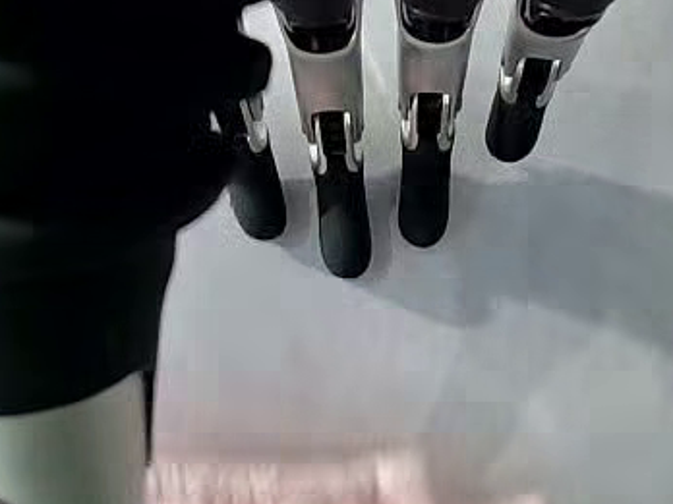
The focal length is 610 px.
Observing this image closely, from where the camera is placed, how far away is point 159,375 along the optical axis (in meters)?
0.19

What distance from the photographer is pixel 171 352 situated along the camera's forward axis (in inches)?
7.28

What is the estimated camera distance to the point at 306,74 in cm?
14.1

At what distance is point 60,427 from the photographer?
6.6 centimetres

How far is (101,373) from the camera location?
0.220ft

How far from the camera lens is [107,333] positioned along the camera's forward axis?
6.6cm

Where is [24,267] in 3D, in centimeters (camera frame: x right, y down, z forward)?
(-2.9, 0.2, 5.8)

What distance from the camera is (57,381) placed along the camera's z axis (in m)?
0.06

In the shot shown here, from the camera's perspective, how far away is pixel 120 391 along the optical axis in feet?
0.23

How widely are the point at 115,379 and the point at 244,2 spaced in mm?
42

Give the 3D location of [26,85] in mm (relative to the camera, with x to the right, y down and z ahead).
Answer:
(-25, -13, 53)

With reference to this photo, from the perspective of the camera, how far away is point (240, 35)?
6.8 centimetres

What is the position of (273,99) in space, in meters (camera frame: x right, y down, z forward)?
(-0.017, -0.042, 0.175)

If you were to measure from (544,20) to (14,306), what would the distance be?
0.11m
